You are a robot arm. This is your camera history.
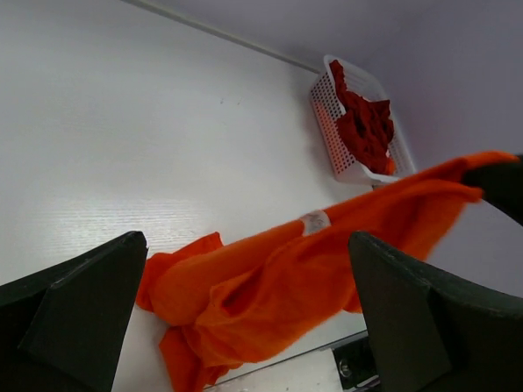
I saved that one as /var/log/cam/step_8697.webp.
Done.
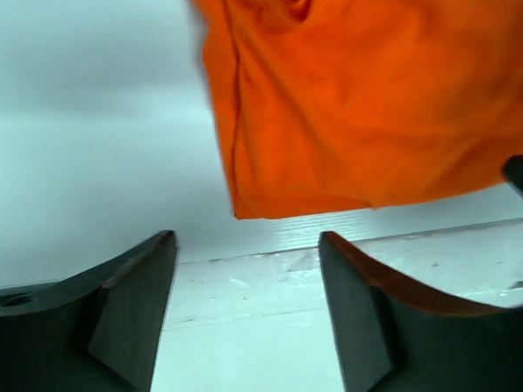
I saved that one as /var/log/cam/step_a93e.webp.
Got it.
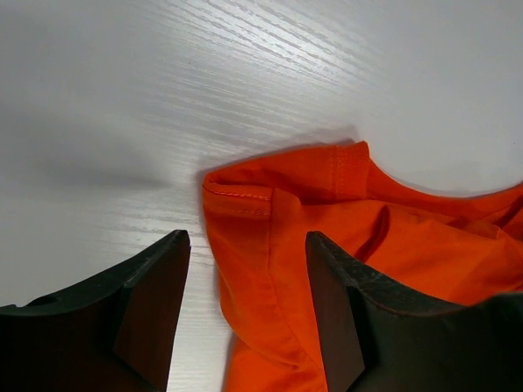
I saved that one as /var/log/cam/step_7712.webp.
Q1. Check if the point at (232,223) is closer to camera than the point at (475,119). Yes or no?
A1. yes

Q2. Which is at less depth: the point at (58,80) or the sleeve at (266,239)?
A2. the point at (58,80)

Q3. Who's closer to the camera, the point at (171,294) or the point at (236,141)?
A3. the point at (171,294)

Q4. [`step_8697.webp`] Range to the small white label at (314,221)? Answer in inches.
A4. 9.7 in

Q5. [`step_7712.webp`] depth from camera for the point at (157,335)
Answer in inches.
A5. 4.1 in

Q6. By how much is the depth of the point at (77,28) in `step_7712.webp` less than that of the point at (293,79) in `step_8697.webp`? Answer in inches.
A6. 31.2 in

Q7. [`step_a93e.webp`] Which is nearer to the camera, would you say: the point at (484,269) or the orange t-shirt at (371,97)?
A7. the orange t-shirt at (371,97)

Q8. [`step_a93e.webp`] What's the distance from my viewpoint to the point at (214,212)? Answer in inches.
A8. 9.5 in

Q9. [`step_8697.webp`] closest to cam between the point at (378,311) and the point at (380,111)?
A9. the point at (378,311)

